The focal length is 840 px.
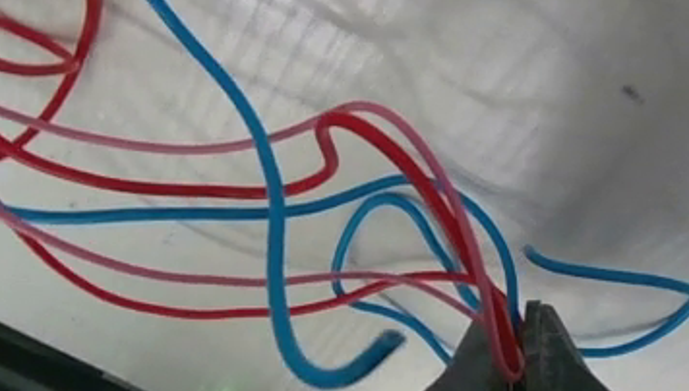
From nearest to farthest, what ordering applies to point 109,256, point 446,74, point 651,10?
point 651,10, point 446,74, point 109,256

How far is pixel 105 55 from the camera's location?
15.3 cm

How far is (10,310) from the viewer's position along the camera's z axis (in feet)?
0.81

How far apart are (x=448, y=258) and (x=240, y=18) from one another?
0.190 feet

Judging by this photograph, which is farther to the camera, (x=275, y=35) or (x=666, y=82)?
(x=275, y=35)

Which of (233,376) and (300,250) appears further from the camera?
(233,376)

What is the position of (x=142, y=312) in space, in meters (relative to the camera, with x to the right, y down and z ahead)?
(-0.049, 0.029, 0.222)

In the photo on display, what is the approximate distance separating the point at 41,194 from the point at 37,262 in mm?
32

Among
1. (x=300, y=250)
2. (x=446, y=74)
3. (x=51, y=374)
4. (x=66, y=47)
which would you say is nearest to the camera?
(x=446, y=74)

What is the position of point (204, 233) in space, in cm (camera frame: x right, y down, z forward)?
(-2.9, 0.8, 18.3)

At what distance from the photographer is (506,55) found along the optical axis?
0.390 ft

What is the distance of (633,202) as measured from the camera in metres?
0.13

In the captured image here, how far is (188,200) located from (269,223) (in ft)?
0.06

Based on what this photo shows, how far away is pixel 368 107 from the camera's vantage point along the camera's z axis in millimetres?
138

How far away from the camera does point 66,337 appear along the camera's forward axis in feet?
0.81

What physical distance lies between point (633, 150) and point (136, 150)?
9.5 centimetres

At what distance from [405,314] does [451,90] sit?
67 mm

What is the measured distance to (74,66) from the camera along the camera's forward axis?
15.6 cm

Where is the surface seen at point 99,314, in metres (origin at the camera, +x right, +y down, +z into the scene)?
(-0.061, 0.031, 0.230)

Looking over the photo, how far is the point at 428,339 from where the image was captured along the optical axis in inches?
7.26

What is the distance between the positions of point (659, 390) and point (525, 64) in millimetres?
85

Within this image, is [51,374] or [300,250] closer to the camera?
[300,250]

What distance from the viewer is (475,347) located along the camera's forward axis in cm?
11.6
